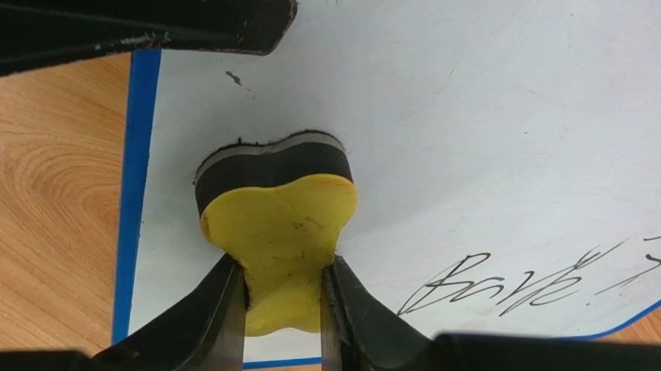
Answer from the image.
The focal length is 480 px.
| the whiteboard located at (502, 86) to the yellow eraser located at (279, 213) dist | 7 cm |
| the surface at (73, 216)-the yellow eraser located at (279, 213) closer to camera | the yellow eraser located at (279, 213) |
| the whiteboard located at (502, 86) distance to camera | 13 cm |
